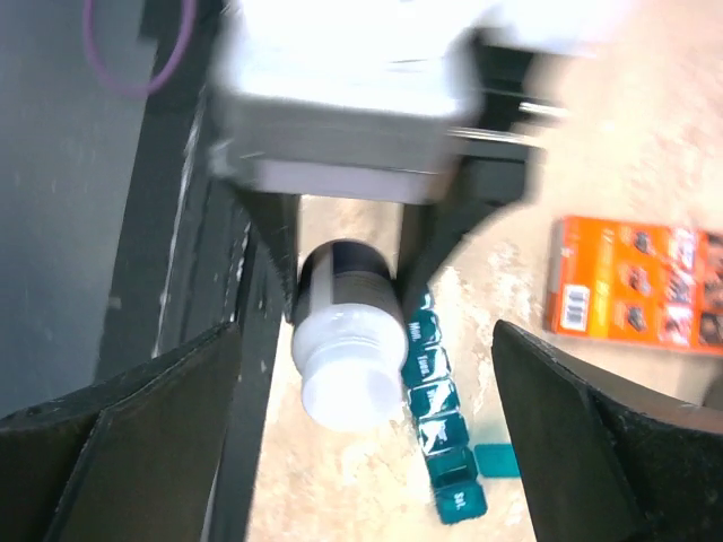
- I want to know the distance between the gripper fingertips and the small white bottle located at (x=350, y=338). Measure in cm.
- about 2.6 centimetres
